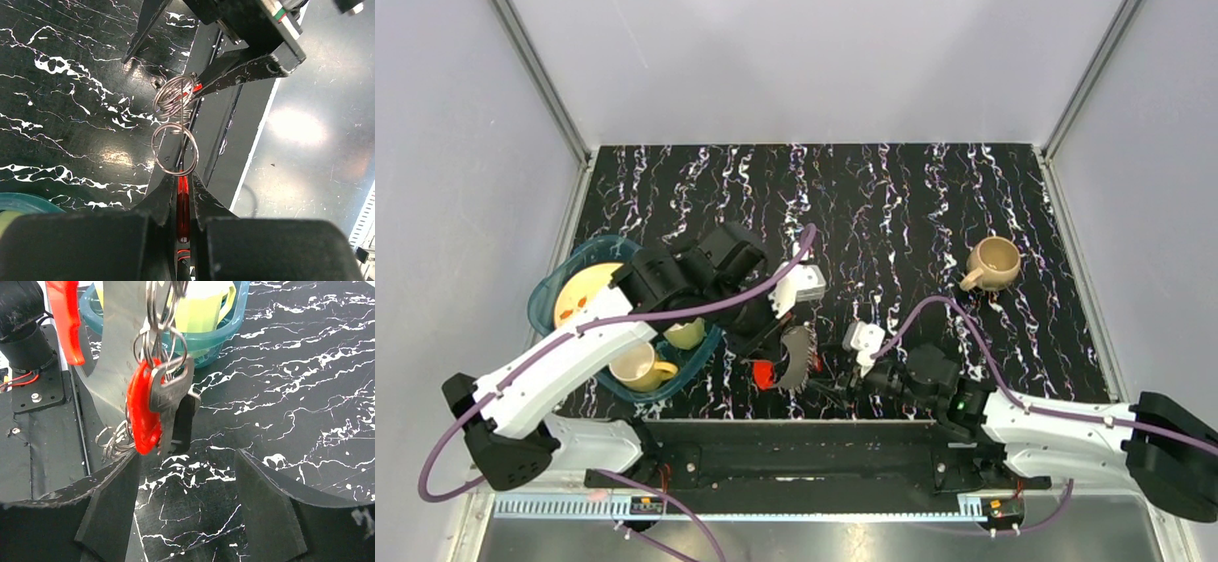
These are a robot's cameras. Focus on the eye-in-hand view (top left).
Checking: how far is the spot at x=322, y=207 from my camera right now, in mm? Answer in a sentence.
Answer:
The spot at x=322, y=207 lies at roughly 502 millimetres from the camera.
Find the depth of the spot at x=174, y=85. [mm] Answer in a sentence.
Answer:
The distance between the lens and the spot at x=174, y=85 is 156 millimetres.
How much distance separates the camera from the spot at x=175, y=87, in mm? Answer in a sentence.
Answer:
From the viewpoint of this photo, the spot at x=175, y=87 is 157 millimetres away.
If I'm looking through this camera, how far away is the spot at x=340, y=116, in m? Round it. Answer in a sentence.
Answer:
The z-distance from the camera to the spot at x=340, y=116 is 0.46 metres.
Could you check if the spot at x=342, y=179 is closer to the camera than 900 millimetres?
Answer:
yes
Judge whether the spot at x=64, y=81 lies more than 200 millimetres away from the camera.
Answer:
yes
